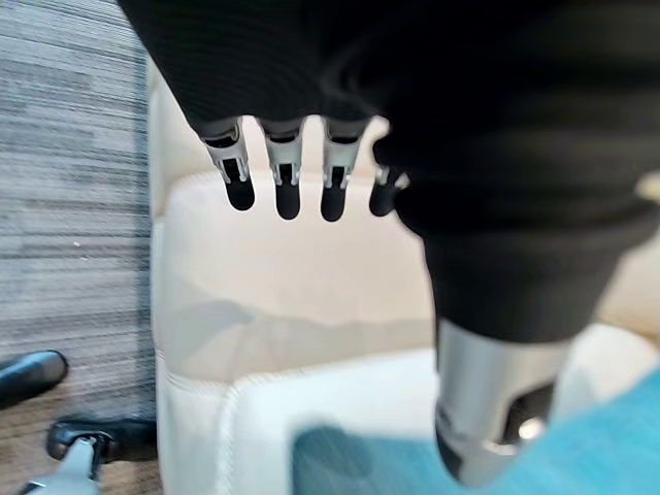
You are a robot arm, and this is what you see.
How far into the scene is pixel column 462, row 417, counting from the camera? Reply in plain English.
Pixel column 462, row 417 lies at roughly 7.0 cm from the camera.
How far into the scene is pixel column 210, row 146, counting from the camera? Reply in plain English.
Pixel column 210, row 146 lies at roughly 13.1 cm from the camera.
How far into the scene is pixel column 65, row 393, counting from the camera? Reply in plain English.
Pixel column 65, row 393 lies at roughly 52.2 cm from the camera.
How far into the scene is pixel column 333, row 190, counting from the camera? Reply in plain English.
Pixel column 333, row 190 lies at roughly 16.6 cm from the camera.
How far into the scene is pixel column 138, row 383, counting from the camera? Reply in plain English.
Pixel column 138, row 383 lies at roughly 56.8 cm from the camera.
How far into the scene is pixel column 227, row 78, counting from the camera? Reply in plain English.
Pixel column 227, row 78 lies at roughly 7.4 cm from the camera.
